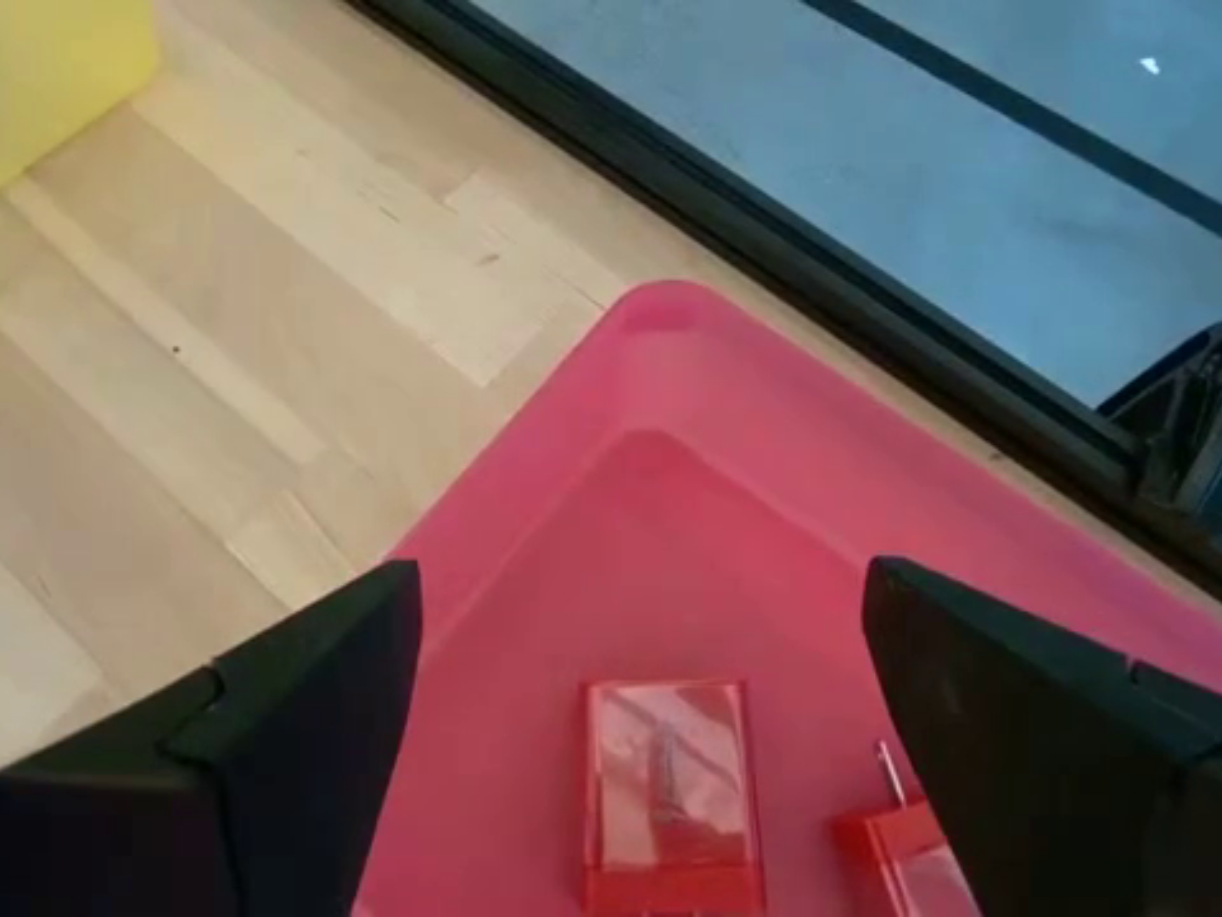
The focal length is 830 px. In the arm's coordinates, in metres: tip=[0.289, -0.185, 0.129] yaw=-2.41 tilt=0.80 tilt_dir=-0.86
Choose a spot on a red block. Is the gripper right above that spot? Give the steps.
Red block: pixel (663, 783)
Where the gripper would land: (608, 718)
Gap right in the image ≈ 0.014 m
Gap up in the image ≈ -0.015 m
Image right, in the arm's axes = (cos(yaw), sin(yaw)) = (cos(-2.41), sin(-2.41)) = (-0.744, -0.668)
Image up, in the arm's axes = (-sin(yaw), cos(yaw)) = (0.668, -0.744)
Move = gap right * image right + gap up * image up = 0.014 * (-0.744, -0.668) + (-0.015) * (0.668, -0.744) = (-0.020, 0.002) m
New position = tip + move = (0.289, -0.185) + (-0.020, 0.002) = (0.269, -0.183) m
Distance to move = sqrt((-0.020)^2 + 0.002^2) = 0.02010 m
Lined up (within 0.02 m)? 0.02010 >= 0.02, so no
